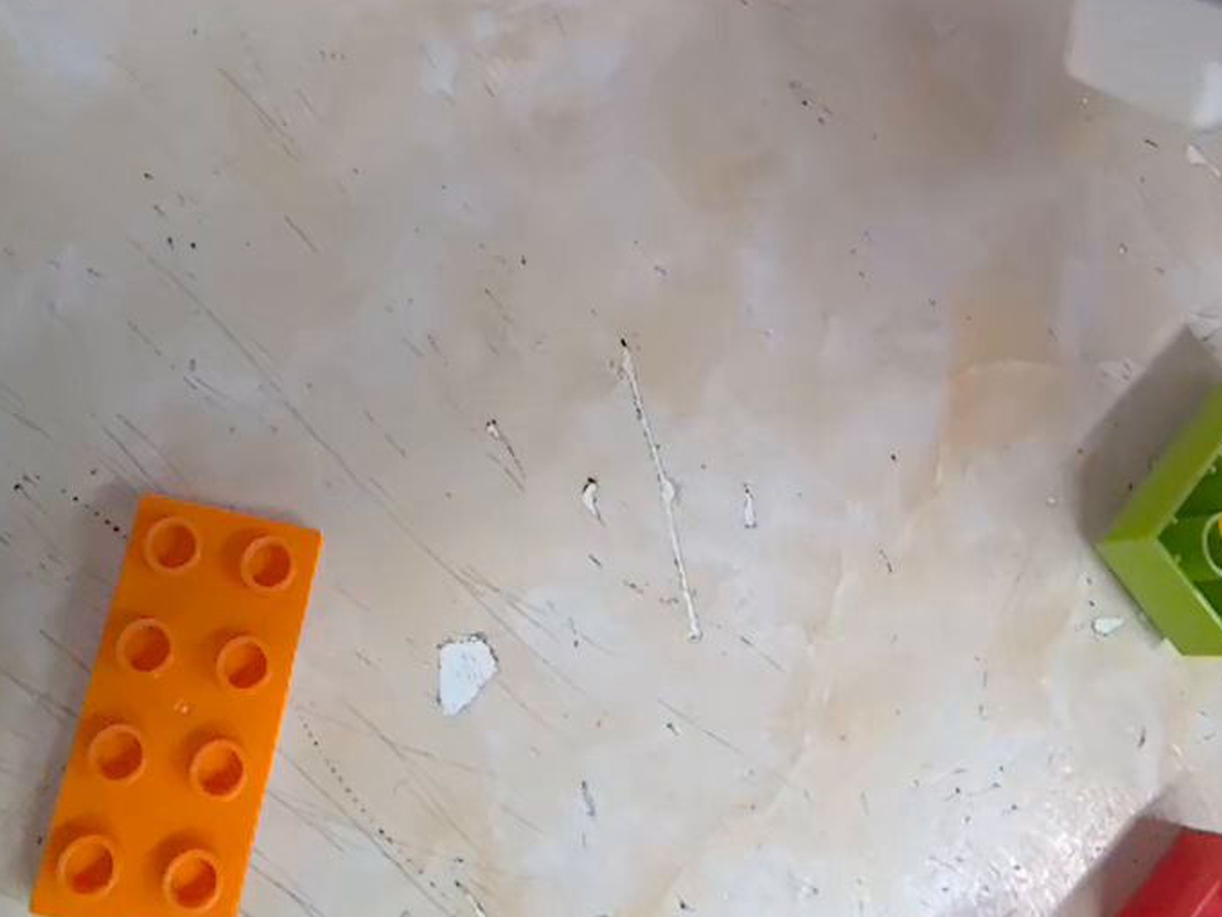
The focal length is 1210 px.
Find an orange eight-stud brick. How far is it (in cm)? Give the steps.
Pixel: (178, 712)
Endpoints: (85, 701), (278, 746)
Apparent span = √((278 − 85)² + (746 − 701)²) = 198 px
True span ≈ 3.2 cm
Depth = focal length × true span ÷ apparent span = 1210 × 3.2 ÷ 198 = 19.6 cm
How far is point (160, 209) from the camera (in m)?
0.230
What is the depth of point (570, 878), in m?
0.226
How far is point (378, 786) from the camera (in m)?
0.219
